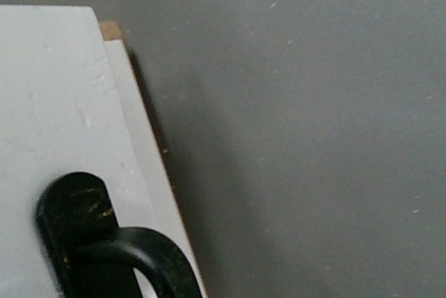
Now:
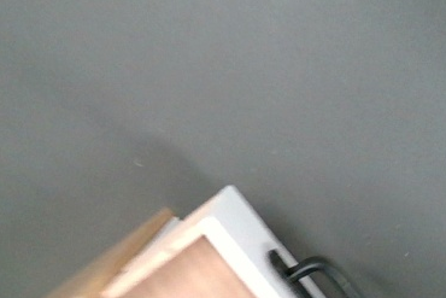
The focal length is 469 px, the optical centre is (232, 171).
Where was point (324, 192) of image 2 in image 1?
[382, 92]
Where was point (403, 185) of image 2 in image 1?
out of view
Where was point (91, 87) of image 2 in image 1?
out of view
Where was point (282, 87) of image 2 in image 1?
out of view
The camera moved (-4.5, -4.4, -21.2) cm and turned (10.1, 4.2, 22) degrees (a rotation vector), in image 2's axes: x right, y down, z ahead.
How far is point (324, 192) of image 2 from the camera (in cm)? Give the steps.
Match in image 1: (382, 92)
Lens distortion: small
Without the rotation = (382, 92) rotated by (-10.1, -4.2, -22) degrees = (319, 132)
Parallax in y = 132 − 192 = -60 px
Pixels from centre = 132 − 171 = -39 px
Depth = (focal length × move down − pixels from centre × move ahead) / parallax = (469 × (-4.4) − (-39) × (-21.2)) / (-60) = (-2063.6 − 826.8) / (-60) = -2890.4 / (-60) = 48.2 cm
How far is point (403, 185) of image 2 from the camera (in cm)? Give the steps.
Match in image 1: out of view, so can't triangulate
Depth ≈ 46.2 cm
